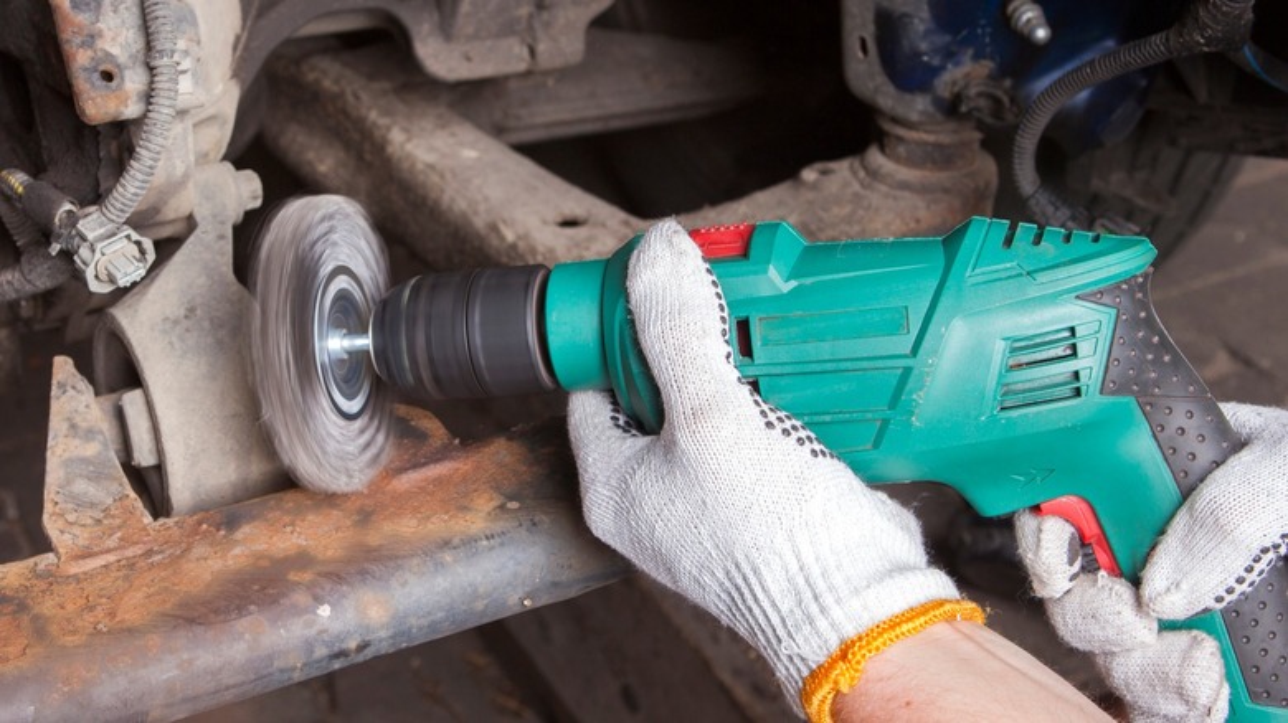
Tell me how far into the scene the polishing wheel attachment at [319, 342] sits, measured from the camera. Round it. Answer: The polishing wheel attachment at [319, 342] appears at a camera distance of 68 cm.
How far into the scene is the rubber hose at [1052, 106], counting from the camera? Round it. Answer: Judging by eye, the rubber hose at [1052, 106] is 83 cm from the camera.
